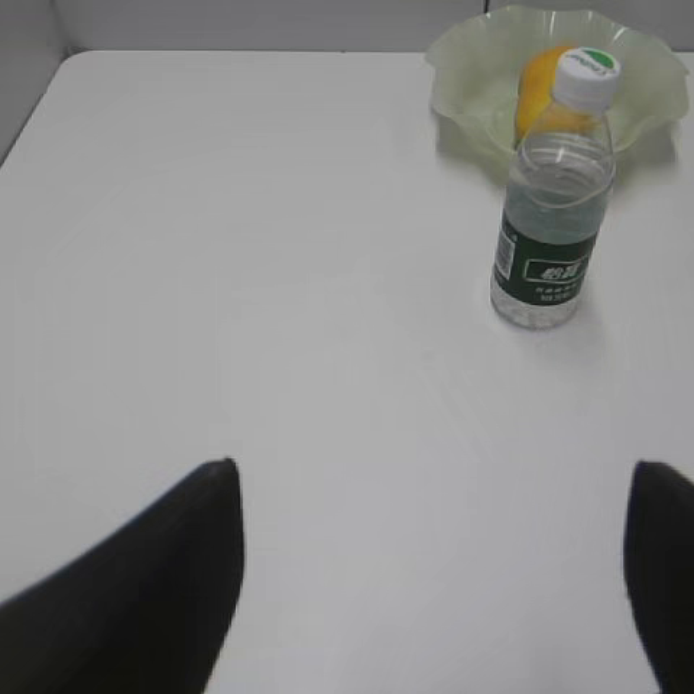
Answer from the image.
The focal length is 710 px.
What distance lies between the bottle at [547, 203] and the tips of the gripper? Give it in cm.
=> approximately 28.8 centimeters
